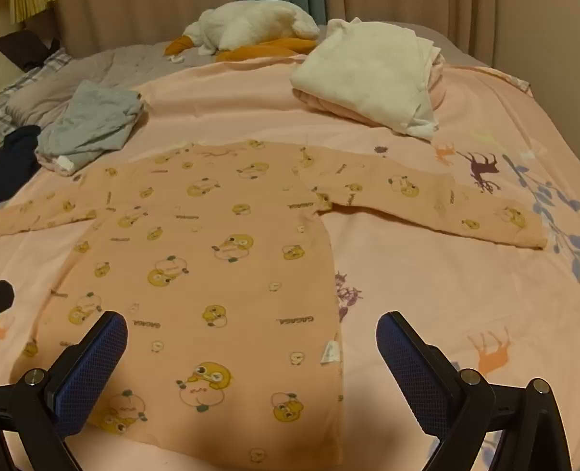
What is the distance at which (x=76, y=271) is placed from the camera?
1.053ft

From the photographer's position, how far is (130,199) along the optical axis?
1.414ft

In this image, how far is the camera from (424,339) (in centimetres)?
24.8

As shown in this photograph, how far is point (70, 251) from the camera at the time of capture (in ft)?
1.169

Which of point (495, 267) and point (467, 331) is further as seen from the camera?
point (495, 267)

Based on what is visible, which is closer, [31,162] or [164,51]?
[31,162]

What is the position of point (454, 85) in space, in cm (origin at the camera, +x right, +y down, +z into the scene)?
(39.9, -34.4, 55.1)

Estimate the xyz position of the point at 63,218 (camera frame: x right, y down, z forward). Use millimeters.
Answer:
(-397, -28, 409)

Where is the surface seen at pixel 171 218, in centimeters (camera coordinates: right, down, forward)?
(-16.4, -2.4, 38.6)

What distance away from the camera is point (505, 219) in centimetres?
34.5

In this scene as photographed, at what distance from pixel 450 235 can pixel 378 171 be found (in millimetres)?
152

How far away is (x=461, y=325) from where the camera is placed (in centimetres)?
25.2

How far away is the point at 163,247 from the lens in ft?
1.145

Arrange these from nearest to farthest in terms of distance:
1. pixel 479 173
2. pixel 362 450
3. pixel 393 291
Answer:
1. pixel 362 450
2. pixel 393 291
3. pixel 479 173

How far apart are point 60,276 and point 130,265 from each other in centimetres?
11.3

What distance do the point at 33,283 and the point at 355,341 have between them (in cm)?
44.1

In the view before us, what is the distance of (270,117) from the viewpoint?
59.3 centimetres

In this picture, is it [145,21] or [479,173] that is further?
[145,21]

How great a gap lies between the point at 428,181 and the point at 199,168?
370mm

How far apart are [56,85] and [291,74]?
829mm

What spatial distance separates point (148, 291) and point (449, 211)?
39.4cm

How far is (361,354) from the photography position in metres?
0.245

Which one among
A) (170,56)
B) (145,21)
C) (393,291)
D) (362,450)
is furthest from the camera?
(145,21)
